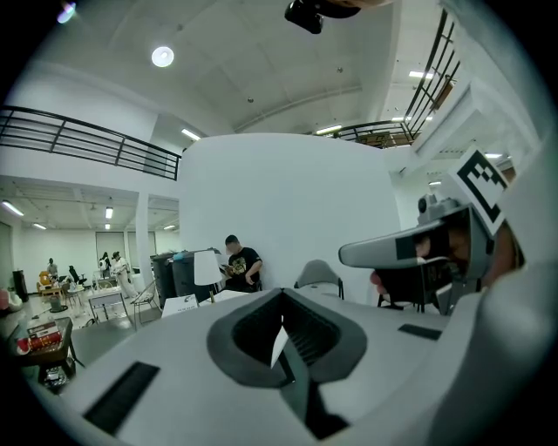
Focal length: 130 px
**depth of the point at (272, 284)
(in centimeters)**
Its depth is about 177.1 centimeters.

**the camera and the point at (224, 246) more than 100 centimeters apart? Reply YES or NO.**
YES.

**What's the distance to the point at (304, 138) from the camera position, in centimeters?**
I'd say 167.3 centimeters.

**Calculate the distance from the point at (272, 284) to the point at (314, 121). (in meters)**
My estimate is 6.882 meters.

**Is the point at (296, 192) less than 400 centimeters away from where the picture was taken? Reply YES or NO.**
YES.

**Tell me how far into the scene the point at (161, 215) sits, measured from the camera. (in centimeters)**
About 448.7 centimeters.

